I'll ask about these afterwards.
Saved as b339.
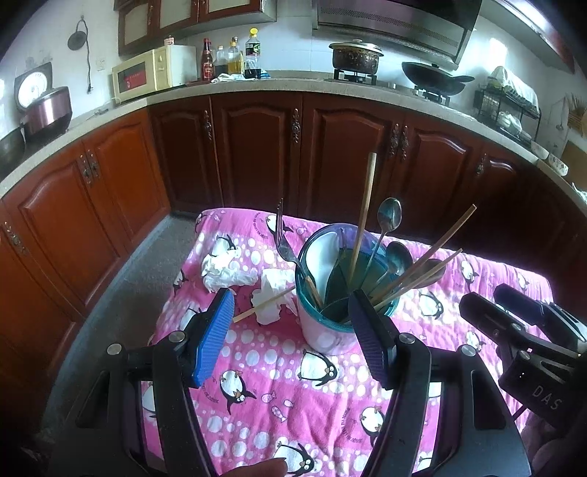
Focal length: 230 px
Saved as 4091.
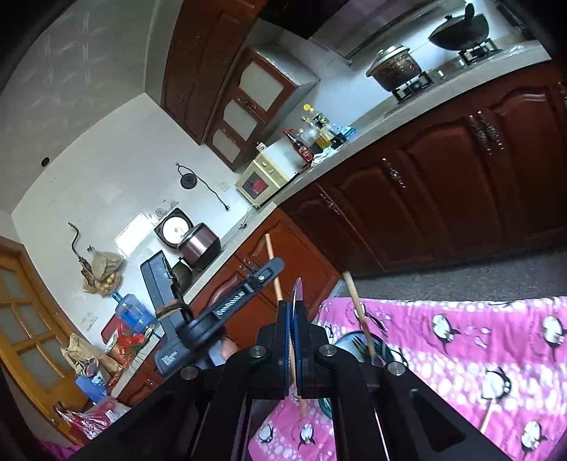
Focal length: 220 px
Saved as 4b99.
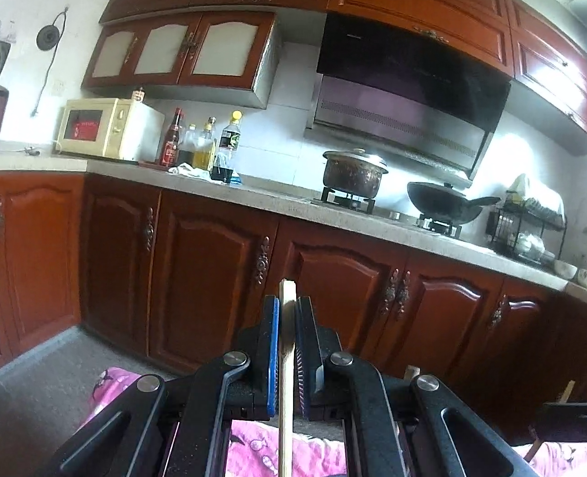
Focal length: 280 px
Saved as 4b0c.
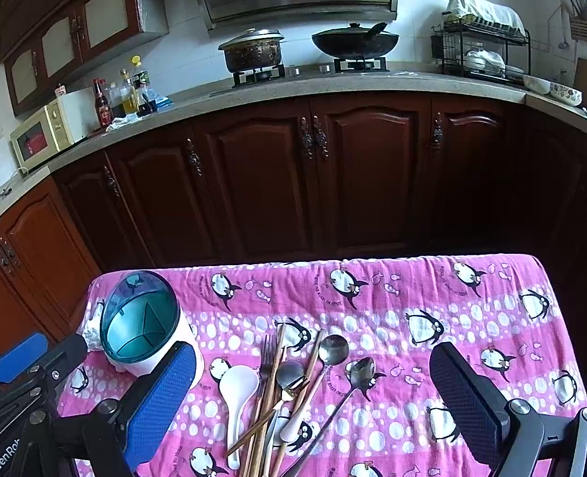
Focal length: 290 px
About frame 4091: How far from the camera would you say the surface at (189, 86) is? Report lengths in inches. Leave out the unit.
47.5

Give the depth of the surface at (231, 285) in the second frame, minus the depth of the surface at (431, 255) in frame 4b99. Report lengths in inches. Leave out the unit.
15.2

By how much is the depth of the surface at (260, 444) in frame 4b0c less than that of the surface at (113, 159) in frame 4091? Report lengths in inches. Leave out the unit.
41.7

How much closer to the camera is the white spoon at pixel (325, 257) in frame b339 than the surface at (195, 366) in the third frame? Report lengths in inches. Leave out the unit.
25.8

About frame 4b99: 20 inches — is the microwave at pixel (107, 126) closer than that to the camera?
no

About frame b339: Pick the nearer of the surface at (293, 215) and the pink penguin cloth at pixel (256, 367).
pink penguin cloth at pixel (256, 367)

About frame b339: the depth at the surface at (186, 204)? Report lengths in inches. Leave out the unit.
48.4

